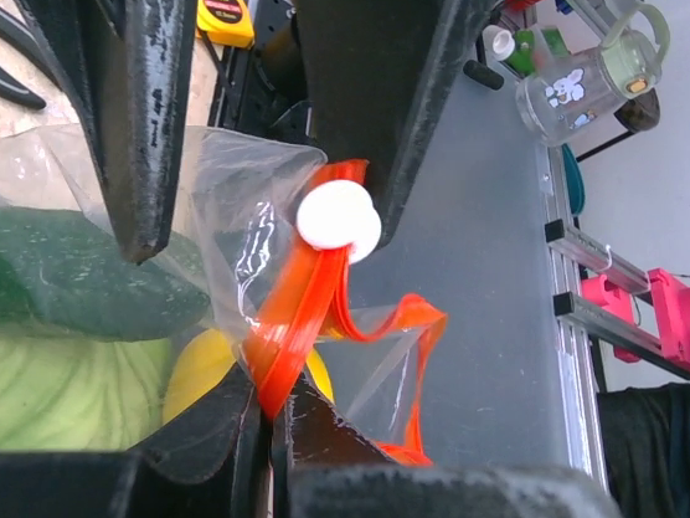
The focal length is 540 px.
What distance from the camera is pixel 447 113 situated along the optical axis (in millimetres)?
706

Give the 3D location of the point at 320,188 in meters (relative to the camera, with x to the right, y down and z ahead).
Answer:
(-0.005, -0.014, 0.107)

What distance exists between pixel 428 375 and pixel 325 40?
0.447 meters

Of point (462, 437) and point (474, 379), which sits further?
point (474, 379)

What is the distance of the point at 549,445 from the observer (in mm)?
630

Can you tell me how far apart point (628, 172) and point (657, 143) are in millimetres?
164

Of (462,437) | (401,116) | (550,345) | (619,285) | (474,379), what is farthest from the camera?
(619,285)

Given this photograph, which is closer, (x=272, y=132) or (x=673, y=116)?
(x=272, y=132)

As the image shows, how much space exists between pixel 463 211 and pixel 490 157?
0.129 metres

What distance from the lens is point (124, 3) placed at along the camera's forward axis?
0.249 ft

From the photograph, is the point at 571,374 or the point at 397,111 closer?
the point at 397,111

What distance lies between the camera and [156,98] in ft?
0.250

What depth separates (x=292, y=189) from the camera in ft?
0.362

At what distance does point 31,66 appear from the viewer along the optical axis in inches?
14.26

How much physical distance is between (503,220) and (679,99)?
2.276 m

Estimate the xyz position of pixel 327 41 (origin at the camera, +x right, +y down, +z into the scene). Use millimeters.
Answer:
(-4, -50, 123)

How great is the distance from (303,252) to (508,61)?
2.827ft

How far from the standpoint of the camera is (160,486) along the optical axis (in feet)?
0.127

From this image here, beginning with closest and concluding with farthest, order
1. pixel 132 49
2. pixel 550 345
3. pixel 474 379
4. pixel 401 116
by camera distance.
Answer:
pixel 132 49, pixel 401 116, pixel 474 379, pixel 550 345

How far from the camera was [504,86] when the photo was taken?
0.840 metres

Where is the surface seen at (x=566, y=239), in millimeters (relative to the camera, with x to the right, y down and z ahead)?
(309, -28, 775)

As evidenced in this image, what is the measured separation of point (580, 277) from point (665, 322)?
0.234m

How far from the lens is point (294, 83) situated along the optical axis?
1.602 ft
